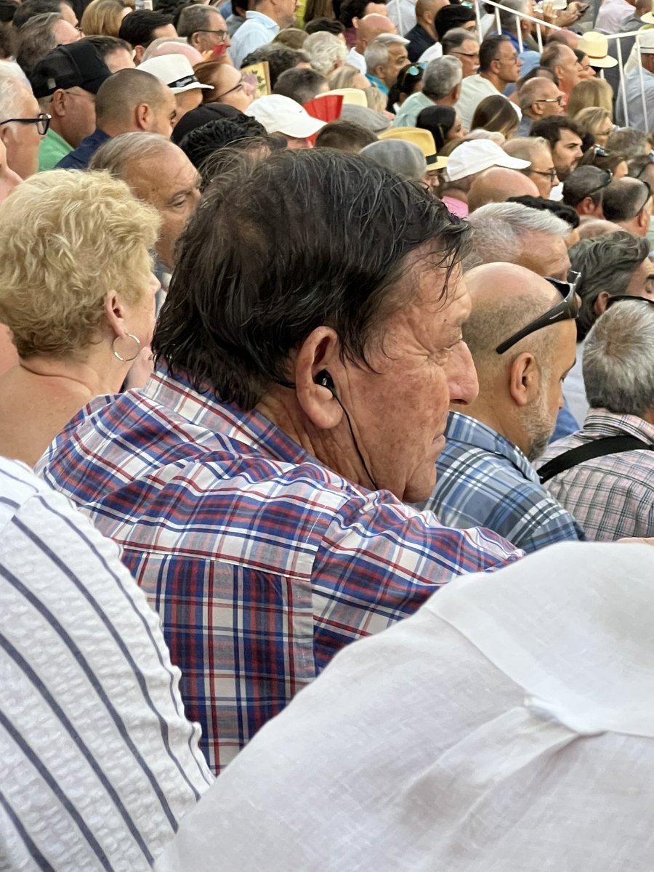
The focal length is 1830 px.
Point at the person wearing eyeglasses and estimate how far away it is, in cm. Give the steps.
Position in the image: (509, 407)
Opposite edges: (498, 533), (524, 269)
Apparent size = √((524 - 498)² + (533 - 269)²) = 265 px
Real size ≈ 32.8 cm
Depth = focal length × real size / apparent size = 1830 × 32.8 / 265 = 226.5 cm
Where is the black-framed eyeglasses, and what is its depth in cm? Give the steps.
Position in the image: (553, 313)
Opposite edges: (498, 353), (580, 276)
Apparent size = √((580 - 498)² + (353 - 276)²) = 112 px
Real size ≈ 14.2 cm
Depth = focal length × real size / apparent size = 1830 × 14.2 / 112 = 232.0 cm
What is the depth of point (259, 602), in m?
1.607
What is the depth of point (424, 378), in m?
1.804
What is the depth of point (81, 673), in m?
1.437
